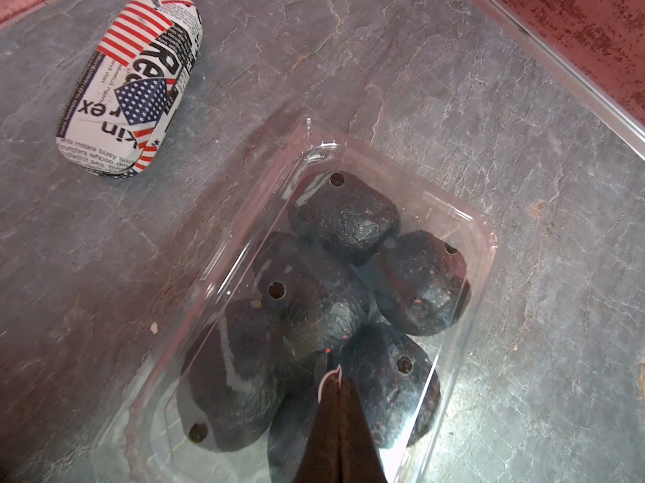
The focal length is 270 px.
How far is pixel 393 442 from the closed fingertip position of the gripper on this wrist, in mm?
55

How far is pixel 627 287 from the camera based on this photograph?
0.783 feet

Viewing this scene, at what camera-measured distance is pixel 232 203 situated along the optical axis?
234 mm

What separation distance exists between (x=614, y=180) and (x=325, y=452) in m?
0.38

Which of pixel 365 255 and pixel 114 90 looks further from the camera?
pixel 114 90

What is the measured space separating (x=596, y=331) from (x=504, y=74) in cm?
25.7

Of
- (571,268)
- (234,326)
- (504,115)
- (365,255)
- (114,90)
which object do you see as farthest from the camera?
(504,115)

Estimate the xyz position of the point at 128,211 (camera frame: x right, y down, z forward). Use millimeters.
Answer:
(-154, -22, 228)

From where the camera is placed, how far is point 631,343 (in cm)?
22.8

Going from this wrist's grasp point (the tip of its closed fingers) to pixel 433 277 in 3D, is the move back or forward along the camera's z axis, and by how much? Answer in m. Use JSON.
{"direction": "forward", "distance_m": 0.051}

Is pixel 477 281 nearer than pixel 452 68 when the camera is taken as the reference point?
Yes

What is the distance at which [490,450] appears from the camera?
20.4 centimetres

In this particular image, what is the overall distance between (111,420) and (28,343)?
79 mm

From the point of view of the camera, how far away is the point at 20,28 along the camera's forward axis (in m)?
0.26

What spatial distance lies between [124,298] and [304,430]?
0.16m

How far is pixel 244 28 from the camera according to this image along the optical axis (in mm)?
272

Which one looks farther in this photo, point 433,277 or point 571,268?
point 571,268

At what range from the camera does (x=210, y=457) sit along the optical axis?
19.4 centimetres

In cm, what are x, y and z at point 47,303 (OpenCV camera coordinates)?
(-19.8, 4.2, 21.0)

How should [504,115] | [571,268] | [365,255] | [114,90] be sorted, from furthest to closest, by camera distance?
[504,115] → [571,268] → [114,90] → [365,255]

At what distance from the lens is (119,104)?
0.673 ft

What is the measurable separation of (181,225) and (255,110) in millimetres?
117

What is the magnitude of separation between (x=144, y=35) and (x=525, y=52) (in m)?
0.38

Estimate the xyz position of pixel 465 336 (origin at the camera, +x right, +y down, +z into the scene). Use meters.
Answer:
(0.120, 0.075, 0.221)

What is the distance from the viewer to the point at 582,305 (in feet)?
0.76

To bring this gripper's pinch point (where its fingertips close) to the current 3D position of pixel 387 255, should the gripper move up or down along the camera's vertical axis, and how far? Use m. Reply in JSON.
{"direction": "up", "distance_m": 0.042}

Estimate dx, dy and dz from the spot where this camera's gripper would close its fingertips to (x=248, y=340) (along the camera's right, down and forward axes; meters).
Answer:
(-0.044, -0.002, 0.047)
